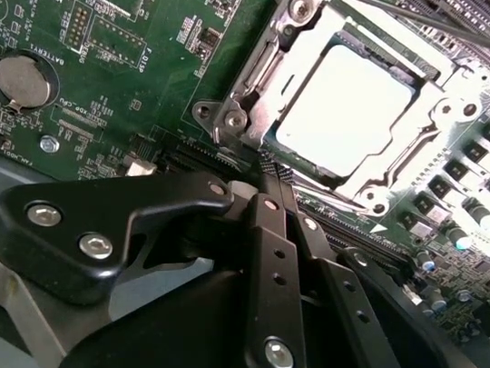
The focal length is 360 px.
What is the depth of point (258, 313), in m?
0.069
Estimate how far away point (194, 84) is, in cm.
14.3
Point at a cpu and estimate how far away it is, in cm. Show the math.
Location: (346, 111)
Edge pixels: (314, 163), (377, 66)
Span in the image = √((377 - 314)² + (163 - 66)²) = 116 px
Physical span ≈ 4.3 cm
Depth = focal length · physical span / span in the image = 360 · 4.3 / 116 = 13.3 cm
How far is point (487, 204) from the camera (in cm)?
17.1
